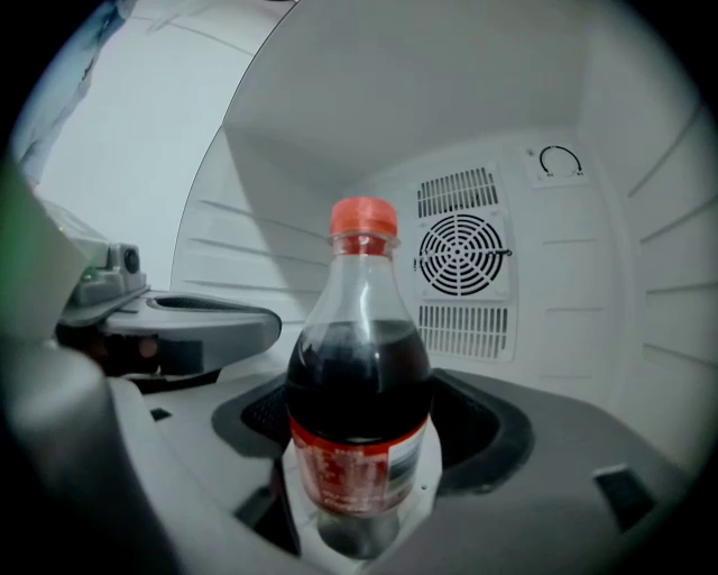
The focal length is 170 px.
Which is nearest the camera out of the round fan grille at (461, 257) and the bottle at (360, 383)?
bottle
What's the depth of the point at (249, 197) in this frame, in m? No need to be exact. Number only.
0.16
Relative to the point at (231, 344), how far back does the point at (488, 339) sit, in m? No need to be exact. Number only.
0.05
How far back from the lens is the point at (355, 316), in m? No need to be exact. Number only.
0.08
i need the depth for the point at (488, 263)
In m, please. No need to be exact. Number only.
0.13
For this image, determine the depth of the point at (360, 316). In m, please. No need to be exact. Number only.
0.08
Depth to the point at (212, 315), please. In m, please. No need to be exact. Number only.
0.08
